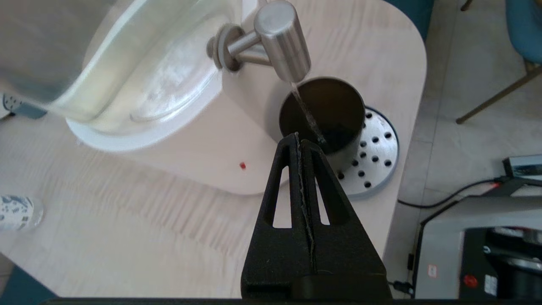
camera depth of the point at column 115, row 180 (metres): 0.538
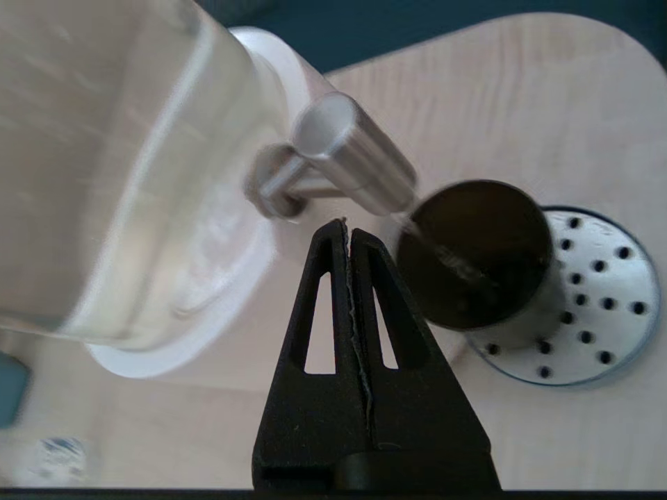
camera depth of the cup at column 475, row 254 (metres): 0.258
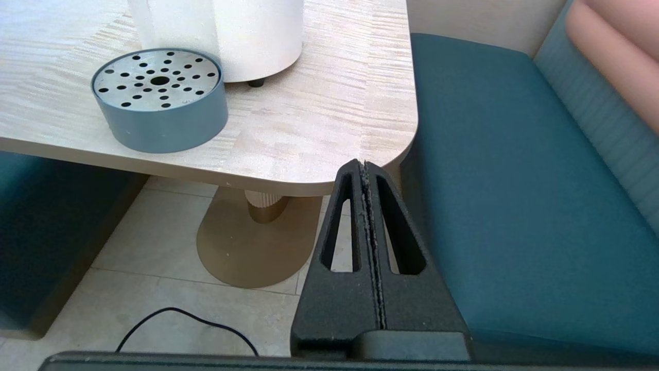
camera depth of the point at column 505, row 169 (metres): 0.830
